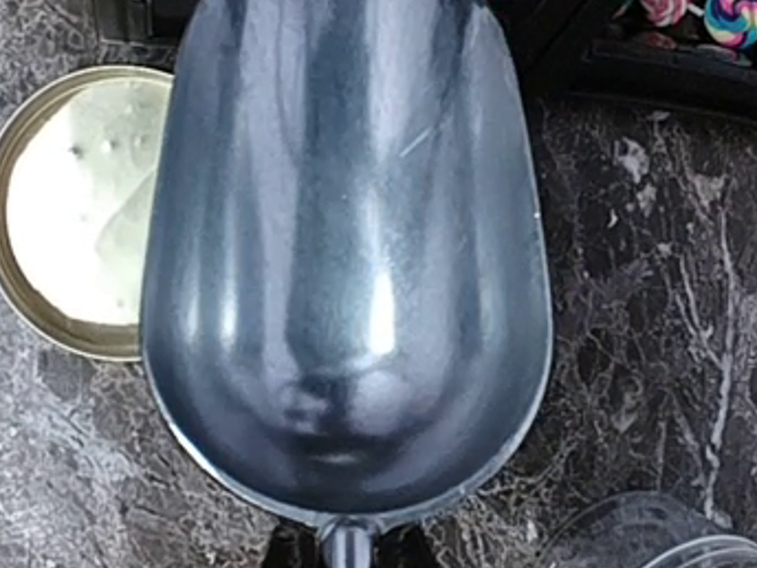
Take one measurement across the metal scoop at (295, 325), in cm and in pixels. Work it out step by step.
True span ≈ 6.1 cm
Endpoints: (141, 325), (551, 325)
Span in pixels = 551 - 141 = 410 px
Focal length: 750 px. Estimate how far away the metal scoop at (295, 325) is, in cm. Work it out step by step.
Distance = focal length · true span / span in pixels = 750 · 6.1 / 410 = 11.2 cm
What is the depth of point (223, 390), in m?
0.100
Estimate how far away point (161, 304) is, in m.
0.105
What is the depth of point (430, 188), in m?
0.120
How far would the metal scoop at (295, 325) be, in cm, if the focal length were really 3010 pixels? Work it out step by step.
Distance = focal length · true span / span in pixels = 3010 · 6.1 / 410 = 44.8 cm
